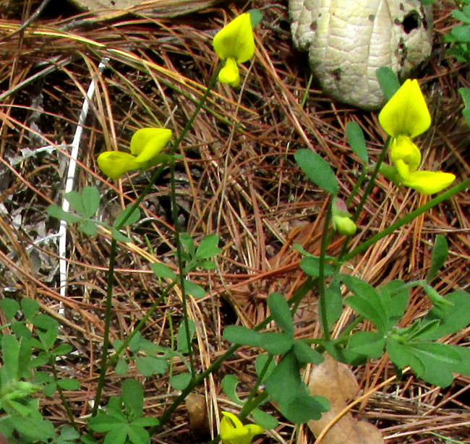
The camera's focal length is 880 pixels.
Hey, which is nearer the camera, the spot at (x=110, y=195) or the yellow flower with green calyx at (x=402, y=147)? the yellow flower with green calyx at (x=402, y=147)
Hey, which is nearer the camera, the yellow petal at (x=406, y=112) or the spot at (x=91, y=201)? the yellow petal at (x=406, y=112)
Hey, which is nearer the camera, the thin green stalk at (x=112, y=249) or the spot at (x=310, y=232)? the thin green stalk at (x=112, y=249)
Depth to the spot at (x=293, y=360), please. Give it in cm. 14.5 cm
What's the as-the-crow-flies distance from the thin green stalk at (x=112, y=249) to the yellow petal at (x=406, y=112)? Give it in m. 0.056 m
